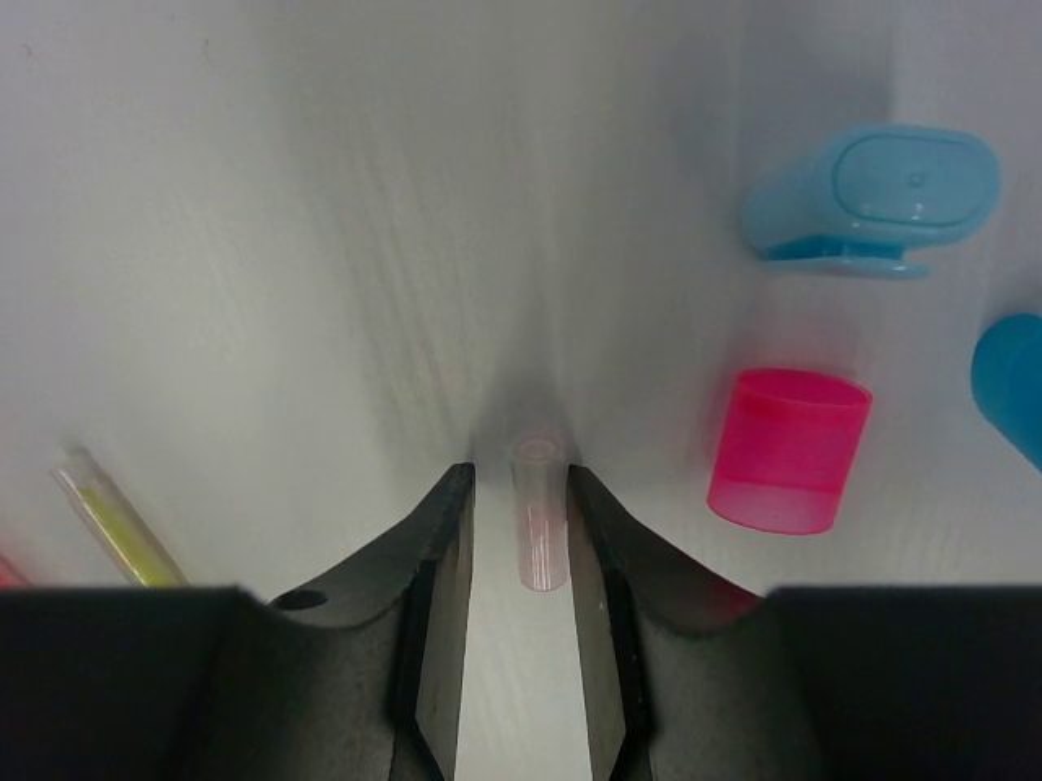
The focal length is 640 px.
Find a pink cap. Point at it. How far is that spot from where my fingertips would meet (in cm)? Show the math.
Where the fingertips would meet: at (519, 480), depth ~ 14.9 cm
Pink cap: at (793, 423), depth ~ 12.3 cm
Ahead = object depth - fingertip depth = 12.3 - 14.9 = -2.6 cm
Right of the fingertips ~ 5.3 cm
Down from the fingertips ~ -1.4 cm
Total distance = sqrt(ahead**2 + right**2 + down**2) = sqrt((-2.6)**2 + 5.3**2 + (-1.4)**2) = 6.1 cm
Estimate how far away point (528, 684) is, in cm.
19.0
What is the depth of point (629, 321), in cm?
13.1
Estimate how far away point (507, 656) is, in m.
0.185
